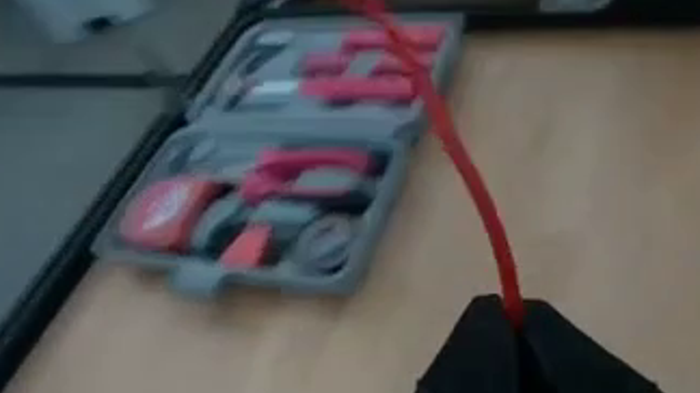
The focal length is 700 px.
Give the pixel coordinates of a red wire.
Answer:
(476, 188)

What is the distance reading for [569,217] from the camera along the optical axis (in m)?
0.41

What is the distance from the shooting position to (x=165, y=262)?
1.565 ft

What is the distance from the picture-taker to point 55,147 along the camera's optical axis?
2.19m

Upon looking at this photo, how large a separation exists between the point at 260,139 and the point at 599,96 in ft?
0.82

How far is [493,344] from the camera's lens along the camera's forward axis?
3.33 inches

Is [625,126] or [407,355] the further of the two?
[625,126]

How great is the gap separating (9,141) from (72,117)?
0.20m

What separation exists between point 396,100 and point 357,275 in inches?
5.81

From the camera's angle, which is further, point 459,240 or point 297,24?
point 297,24

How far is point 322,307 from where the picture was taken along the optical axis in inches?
17.20

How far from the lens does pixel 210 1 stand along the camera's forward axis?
2484mm

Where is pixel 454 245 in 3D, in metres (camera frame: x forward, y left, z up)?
(0.432, -0.066, -0.030)

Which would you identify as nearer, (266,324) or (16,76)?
(266,324)

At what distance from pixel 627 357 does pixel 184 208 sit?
30.9 centimetres

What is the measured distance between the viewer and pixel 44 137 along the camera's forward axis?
7.394 feet

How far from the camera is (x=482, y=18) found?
55.5 centimetres

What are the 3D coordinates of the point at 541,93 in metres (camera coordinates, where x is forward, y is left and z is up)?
(0.493, -0.138, 0.074)
